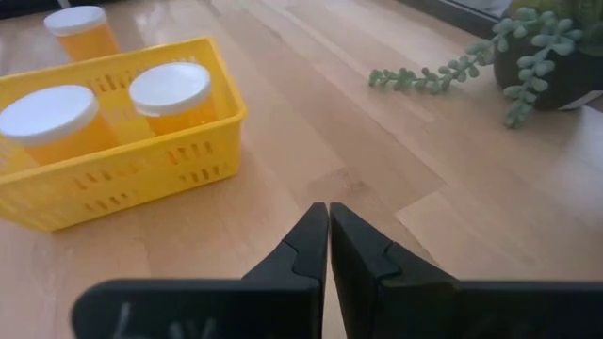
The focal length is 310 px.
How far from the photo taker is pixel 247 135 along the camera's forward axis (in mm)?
250

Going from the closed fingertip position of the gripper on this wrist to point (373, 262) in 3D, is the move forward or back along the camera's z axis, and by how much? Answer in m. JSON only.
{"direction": "back", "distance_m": 0.045}

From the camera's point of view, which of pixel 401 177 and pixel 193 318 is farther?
pixel 401 177

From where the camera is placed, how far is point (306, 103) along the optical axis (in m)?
0.277

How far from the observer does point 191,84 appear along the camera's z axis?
176 millimetres

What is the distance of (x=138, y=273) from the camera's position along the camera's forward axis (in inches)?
6.74

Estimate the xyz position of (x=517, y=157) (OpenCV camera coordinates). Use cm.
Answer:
(15.9, -0.8, 22.3)

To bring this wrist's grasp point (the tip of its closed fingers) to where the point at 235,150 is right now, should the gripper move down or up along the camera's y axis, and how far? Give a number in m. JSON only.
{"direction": "up", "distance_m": 0.030}

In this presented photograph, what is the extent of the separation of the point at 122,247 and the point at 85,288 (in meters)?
0.027

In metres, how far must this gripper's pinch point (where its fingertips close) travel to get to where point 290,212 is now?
0.090

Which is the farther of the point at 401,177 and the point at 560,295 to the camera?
the point at 401,177

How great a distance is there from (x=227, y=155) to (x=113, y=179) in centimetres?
6.5

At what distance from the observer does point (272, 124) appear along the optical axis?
257 millimetres

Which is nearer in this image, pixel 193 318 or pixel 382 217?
pixel 193 318

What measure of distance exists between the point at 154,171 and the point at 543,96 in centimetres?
28.9

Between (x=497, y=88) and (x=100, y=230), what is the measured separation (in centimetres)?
34.0

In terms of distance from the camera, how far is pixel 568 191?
0.201m

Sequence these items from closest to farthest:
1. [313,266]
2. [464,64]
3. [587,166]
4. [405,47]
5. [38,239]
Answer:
[313,266] < [38,239] < [587,166] < [464,64] < [405,47]

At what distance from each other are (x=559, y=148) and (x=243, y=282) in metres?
0.279

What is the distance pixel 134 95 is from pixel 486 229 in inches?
8.66

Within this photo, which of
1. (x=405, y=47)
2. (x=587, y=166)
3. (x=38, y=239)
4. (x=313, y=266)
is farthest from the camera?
(x=405, y=47)

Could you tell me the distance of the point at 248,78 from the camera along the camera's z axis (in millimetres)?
307

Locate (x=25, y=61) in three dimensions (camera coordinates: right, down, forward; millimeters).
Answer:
(-314, -123, 348)

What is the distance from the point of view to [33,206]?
0.544ft

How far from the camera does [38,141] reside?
15.4 cm

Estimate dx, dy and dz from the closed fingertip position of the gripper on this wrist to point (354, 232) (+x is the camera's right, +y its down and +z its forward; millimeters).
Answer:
(3, -2, -30)

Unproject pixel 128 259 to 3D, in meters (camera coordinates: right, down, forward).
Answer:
(-0.100, 0.053, 0.177)
